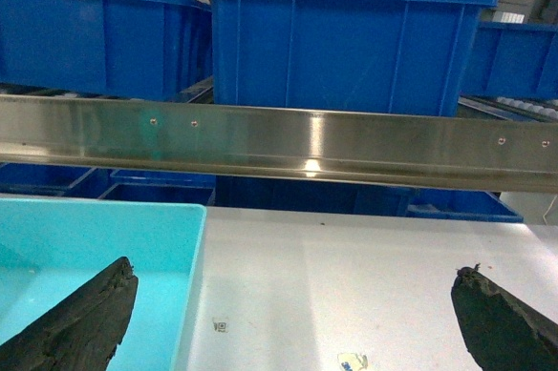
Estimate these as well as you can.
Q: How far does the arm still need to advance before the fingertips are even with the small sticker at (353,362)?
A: around 16.3 centimeters
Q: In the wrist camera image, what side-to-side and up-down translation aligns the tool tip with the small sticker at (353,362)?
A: right 7.9 centimeters; down 26.8 centimeters
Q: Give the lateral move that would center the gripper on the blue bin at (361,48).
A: right 11.1 centimeters
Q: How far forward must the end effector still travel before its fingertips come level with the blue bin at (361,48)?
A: around 42.9 centimeters
